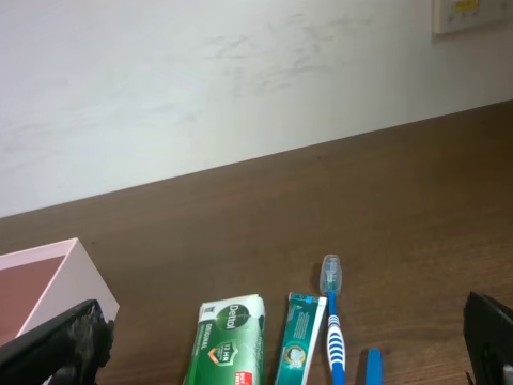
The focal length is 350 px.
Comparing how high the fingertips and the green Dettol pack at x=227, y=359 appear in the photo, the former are higher.
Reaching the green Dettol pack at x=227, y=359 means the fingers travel 3.1 centimeters to the left, 13.9 centimeters down and 10.1 centimeters forward.
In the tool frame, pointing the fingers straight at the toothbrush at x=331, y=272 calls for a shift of 5.4 centimeters to the right and 12.5 centimeters down.
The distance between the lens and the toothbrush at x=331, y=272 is 31.2 centimeters.
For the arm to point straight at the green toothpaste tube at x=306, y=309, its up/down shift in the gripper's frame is 14.3 centimeters down.
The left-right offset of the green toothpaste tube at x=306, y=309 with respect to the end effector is 2.9 centimeters to the right.
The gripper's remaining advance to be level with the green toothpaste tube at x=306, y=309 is 15.5 centimeters.
